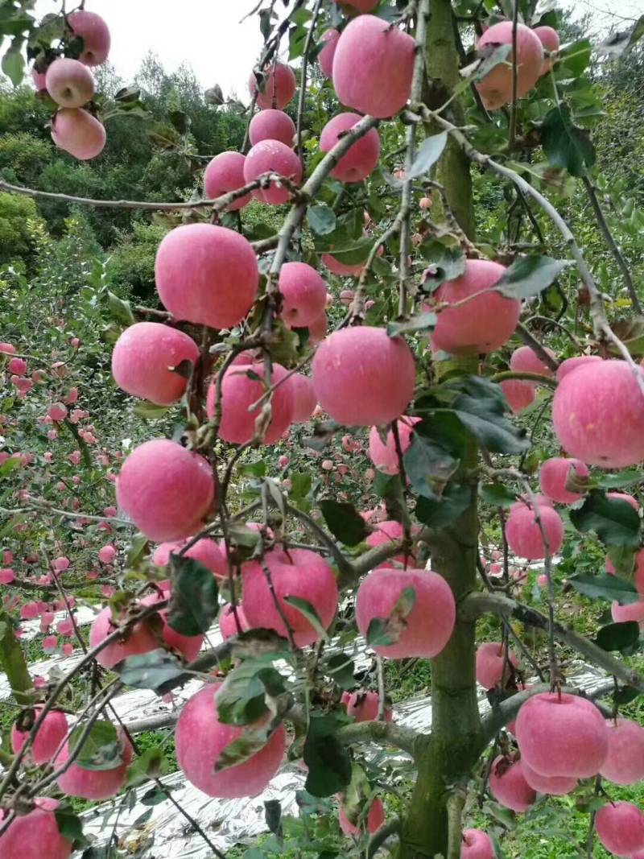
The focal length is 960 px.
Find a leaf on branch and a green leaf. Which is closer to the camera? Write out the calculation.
Leaf on branch: at (191, 596), depth ≈ 69.6 cm
Green leaf: at (325, 755), depth ≈ 77.6 cm
Depths: 69.6 < 77.6
Closer: leaf on branch
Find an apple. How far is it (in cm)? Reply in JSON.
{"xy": [211, 745], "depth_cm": 73.8}
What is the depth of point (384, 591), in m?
0.866
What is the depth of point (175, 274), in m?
0.729
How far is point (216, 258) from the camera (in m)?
0.711
